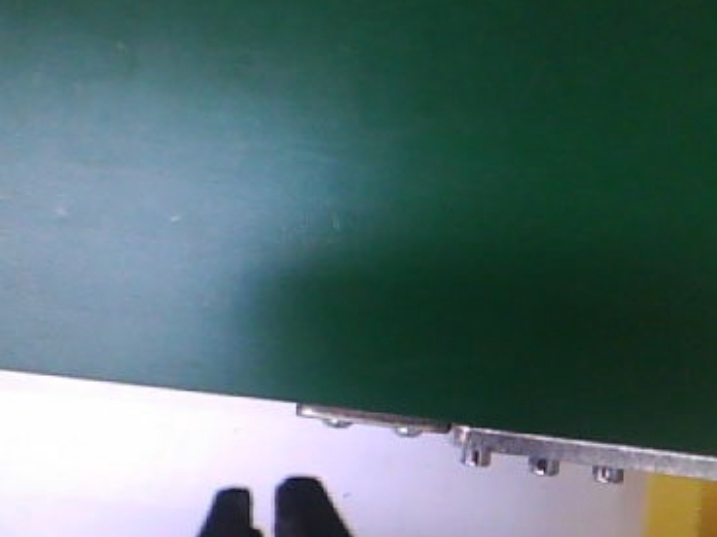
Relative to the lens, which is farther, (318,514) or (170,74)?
(170,74)

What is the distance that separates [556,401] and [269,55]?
9.5 centimetres

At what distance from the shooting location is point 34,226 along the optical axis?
7.99 inches

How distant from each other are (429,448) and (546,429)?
7.4 cm

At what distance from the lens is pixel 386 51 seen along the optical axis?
20.5 centimetres

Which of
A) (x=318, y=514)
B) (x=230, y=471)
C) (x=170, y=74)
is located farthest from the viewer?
(x=230, y=471)

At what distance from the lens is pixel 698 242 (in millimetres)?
206

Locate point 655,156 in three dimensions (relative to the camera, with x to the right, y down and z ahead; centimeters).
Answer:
(6.0, -2.3, 20.6)

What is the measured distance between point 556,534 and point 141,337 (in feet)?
0.451

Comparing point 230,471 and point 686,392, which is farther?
point 230,471

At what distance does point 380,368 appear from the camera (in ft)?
0.671

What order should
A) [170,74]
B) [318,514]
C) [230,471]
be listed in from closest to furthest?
[318,514], [170,74], [230,471]

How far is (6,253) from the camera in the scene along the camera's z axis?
20.3 cm

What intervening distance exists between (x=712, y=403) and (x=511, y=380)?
40 millimetres

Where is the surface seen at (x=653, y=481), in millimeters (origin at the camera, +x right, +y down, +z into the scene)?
(72, 53, 244)

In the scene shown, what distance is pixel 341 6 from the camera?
0.672ft

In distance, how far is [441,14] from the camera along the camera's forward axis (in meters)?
0.205

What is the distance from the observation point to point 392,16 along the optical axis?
0.205 m

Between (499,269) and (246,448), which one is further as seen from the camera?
(246,448)

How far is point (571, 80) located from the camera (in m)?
0.206

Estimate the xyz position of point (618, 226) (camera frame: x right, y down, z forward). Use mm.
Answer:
(53, -8, 206)

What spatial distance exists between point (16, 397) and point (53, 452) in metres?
0.019

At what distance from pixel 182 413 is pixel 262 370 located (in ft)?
0.257
